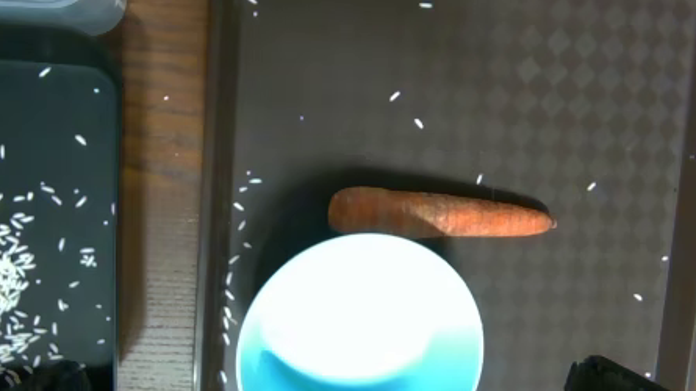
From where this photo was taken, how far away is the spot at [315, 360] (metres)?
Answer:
0.277
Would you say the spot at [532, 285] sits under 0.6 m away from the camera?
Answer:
yep
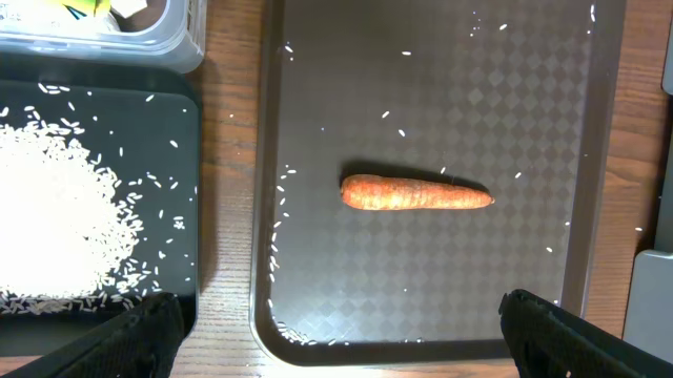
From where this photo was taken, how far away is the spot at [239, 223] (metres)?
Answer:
0.268
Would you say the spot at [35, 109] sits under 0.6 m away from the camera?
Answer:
yep
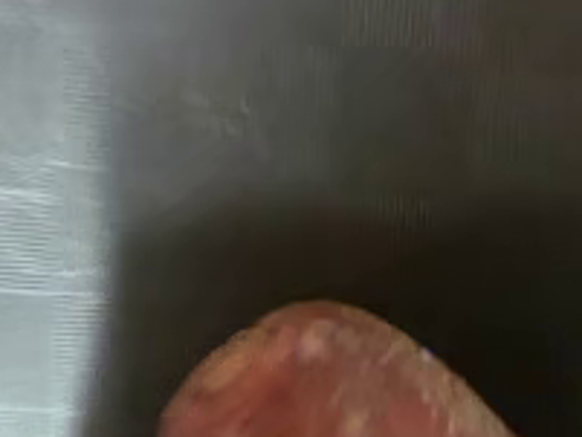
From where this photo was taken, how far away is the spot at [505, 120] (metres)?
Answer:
0.085
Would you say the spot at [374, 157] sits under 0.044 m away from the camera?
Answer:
nope
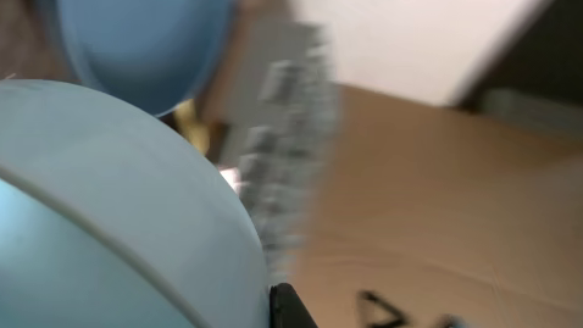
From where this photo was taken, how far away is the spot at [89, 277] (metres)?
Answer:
0.129
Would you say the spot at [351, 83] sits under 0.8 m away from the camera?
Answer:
nope
